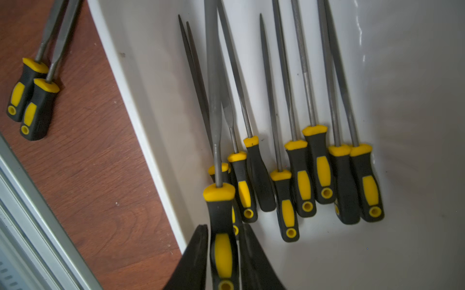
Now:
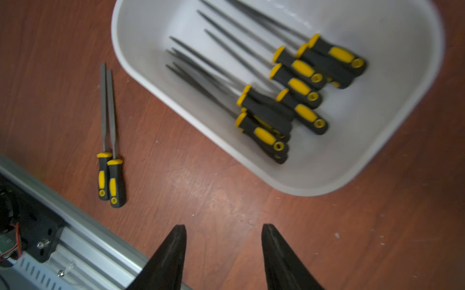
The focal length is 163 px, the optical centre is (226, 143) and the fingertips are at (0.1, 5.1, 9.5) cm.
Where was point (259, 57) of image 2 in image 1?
[293, 113]
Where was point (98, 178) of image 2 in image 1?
[14, 89]
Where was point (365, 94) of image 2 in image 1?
[357, 240]
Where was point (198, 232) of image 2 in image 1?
[113, 219]
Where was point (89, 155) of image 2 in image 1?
[16, 46]
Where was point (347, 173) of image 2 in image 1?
out of view
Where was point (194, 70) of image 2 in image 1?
[213, 62]
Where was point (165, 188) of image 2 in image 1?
[100, 157]
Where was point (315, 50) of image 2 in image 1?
[351, 162]
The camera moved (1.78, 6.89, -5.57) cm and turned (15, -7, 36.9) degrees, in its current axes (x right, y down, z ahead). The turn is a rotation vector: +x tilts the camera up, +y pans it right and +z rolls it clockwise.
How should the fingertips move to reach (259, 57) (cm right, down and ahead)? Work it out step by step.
In image 1: (293, 113)
Lens distortion: small, but non-square pixels can throw off triangulation
Depth by eye ≈ 18.9 cm
Right of the camera ≈ 3.9 cm
Down from the camera ≈ -9.3 cm
From the fingertips = (right, down, depth) - fingertips = (3.9, -9.3, 18.9) - (0.1, 5.1, 9.5) = (3.8, -14.4, 9.4) cm
Between the fingers? no
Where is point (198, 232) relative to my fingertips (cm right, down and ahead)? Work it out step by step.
In image 1: (113, 219)
Lens distortion: small
Corrected for the turn = (113, 219) rotated by (-15, 7, -36.9) degrees = (209, 331)
Parallax in y = 331 - 232 = 99 px
Pixels from centre = 331 - 143 = 188 px
Depth = (focal length · move down - pixels from centre · move ahead) / parallax = (163 · 6.89 - 188 · (-5.57)) / 99 = (1123.07 - (-1047.16)) / 99 = 2170.23 / 99 = 21.9 cm
Right of the camera ≈ -3.8 cm
Down from the camera ≈ 11.1 cm
From the fingertips = (right, down, depth) - fingertips = (-3.8, 11.1, 21.9) - (0.1, 5.1, 9.5) = (-3.9, 6.0, 12.4) cm
Between the fingers? no
